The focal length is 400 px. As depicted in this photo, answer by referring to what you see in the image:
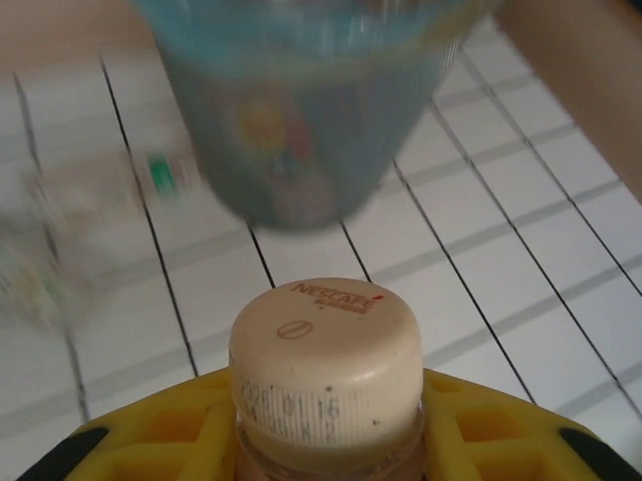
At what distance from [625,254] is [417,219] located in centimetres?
26.7

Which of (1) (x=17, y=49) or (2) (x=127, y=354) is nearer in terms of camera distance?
(2) (x=127, y=354)

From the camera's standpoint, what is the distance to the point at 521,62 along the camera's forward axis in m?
0.614

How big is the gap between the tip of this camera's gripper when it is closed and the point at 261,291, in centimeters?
33.0

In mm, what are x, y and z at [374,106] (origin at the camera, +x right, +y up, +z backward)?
(36, 88, -255)

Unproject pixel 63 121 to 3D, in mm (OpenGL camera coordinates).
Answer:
(-310, 147, -476)

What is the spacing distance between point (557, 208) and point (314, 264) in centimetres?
32.5

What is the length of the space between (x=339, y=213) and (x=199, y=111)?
0.189 m

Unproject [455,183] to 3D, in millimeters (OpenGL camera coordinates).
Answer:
(174, 75, -502)

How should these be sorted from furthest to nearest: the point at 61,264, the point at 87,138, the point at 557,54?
the point at 557,54 > the point at 87,138 > the point at 61,264

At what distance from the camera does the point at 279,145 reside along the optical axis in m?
0.281

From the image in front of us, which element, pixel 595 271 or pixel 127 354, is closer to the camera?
pixel 127 354

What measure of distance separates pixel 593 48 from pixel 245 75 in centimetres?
61.0

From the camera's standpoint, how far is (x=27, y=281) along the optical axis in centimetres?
33.6

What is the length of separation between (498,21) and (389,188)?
0.413 metres

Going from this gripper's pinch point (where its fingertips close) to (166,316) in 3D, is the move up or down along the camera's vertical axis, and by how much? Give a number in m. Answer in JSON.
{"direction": "down", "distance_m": 0.039}

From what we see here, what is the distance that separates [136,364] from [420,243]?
1.066ft

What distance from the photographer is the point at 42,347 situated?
14.60 inches

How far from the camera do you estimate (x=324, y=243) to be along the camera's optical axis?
447 mm

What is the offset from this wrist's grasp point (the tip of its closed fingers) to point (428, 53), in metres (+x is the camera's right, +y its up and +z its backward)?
(0.055, 0.131, -0.109)

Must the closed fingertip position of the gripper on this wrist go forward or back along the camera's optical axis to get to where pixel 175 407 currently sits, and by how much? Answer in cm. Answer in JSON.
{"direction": "back", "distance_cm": 2.5}

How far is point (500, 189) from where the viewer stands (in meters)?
0.506

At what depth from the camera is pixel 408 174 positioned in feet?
1.640

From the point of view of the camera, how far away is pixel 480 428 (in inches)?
2.72

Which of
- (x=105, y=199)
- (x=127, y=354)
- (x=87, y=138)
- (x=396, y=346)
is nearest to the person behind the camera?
(x=396, y=346)

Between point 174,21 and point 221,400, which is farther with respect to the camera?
point 174,21

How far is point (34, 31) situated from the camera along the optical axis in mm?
487
